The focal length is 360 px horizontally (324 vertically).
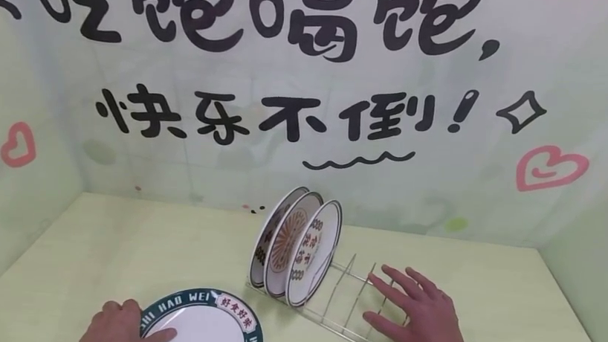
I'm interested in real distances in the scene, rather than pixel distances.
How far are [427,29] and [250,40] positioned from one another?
0.243 m

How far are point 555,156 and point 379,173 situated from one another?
30.4 cm

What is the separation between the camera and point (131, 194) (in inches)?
30.58

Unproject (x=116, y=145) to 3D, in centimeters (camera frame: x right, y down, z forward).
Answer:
(-35.3, -5.4, 67.6)

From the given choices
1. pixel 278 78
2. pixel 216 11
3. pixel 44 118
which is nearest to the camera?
pixel 216 11

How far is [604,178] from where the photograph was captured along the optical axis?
0.599 meters

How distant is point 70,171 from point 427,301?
71.0 cm

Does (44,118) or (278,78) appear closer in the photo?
(278,78)

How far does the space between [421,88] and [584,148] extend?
31.0 centimetres

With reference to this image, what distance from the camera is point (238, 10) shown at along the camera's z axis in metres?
0.472

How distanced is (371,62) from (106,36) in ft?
1.268

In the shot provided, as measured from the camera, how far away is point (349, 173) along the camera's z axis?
0.682 m

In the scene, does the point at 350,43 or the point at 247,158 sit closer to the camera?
the point at 350,43

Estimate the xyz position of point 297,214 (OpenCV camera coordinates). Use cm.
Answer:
(-1.1, 8.2, 61.0)

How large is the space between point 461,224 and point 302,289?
14.89 inches

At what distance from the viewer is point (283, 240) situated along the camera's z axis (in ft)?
1.901

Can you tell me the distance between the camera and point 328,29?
0.485 m

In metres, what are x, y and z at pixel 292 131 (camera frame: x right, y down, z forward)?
(-0.020, -0.075, 0.611)

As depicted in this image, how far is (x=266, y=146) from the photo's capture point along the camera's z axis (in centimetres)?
63.7

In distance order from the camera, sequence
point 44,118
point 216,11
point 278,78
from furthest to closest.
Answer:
point 44,118 > point 278,78 > point 216,11

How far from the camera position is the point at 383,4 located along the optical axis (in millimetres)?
455

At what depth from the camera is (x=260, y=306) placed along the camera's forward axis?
23.87 inches
